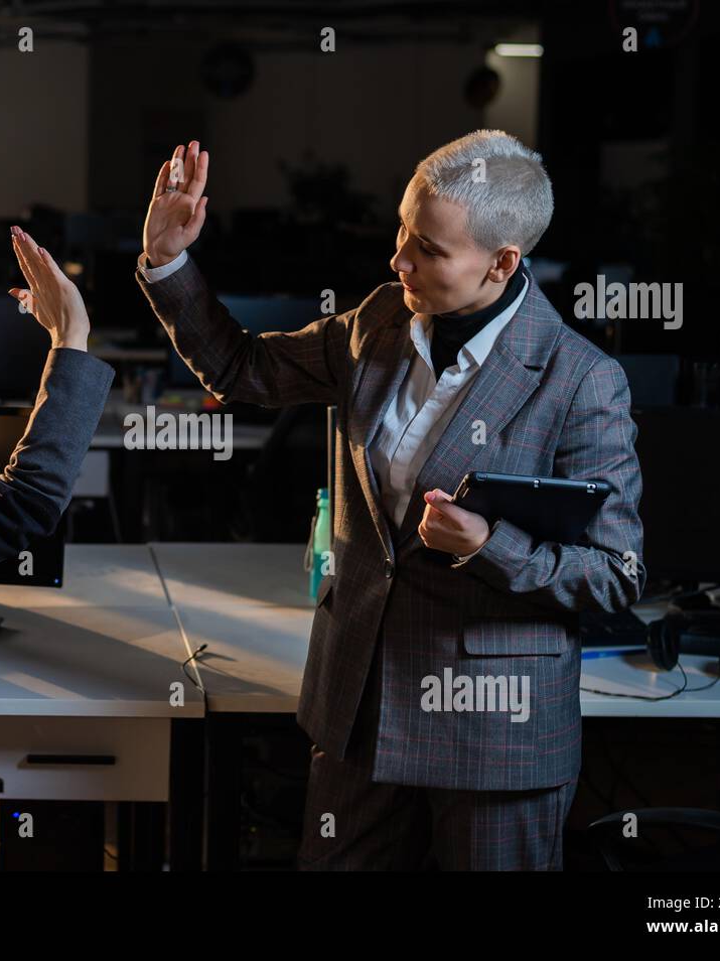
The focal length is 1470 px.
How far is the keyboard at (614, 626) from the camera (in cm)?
281.8
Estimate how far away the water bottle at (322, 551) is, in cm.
292.0
